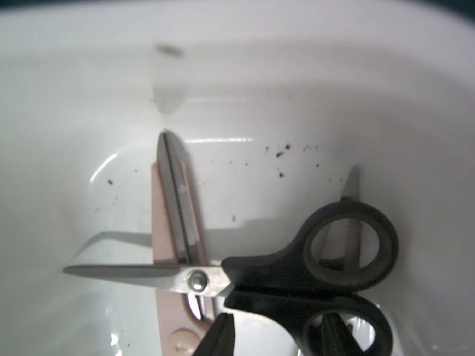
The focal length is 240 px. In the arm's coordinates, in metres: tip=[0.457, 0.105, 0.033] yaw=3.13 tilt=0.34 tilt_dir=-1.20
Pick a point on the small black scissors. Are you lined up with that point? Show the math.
Small black scissors: at (291, 277)
Where the gripper would land: (282, 309)
Gap right in the image: about 0.004 m
Gap up in the image: about 0.025 m
Image right, in the arm's axes = (cos(yaw), sin(yaw)) = (cos(3.13), sin(3.13)) = (-1.000, 0.012)
Image up, in the arm's axes = (-sin(yaw), cos(yaw)) = (-0.012, -1.000)
Move = gap right * image right + gap up * image up = 0.004 * (-1.000, 0.012) + 0.025 * (-0.012, -1.000) = (-0.004, -0.025) m
New position = tip + move = (0.457, 0.105) + (-0.004, -0.025) = (0.453, 0.080) m
Distance to move = sqrt((-0.004)^2 + (-0.025)^2) = 0.025 m
Lined up (within 0.02 m)? 0.025 >= 0.02, so no
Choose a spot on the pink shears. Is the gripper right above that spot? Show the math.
Pink shears: at (159, 222)
Where the gripper would land: (282, 309)
Gap right in the image: about -0.049 m
Gap up in the image: about 0.039 m
Image right, in the arm's axes = (cos(yaw), sin(yaw)) = (cos(3.13), sin(3.13)) = (-1.000, 0.012)
Image up, in the arm's axes = (-sin(yaw), cos(yaw)) = (-0.012, -1.000)
Move = gap right * image right + gap up * image up = -0.049 * (-1.000, 0.012) + 0.039 * (-0.012, -1.000) = (0.049, -0.040) m
New position = tip + move = (0.457, 0.105) + (0.049, -0.040) = (0.506, 0.065) m
Distance to move = sqrt(0.049^2 + (-0.040)^2) = 0.063 m
Lined up (within 0.02 m)? 0.063 >= 0.02, so no
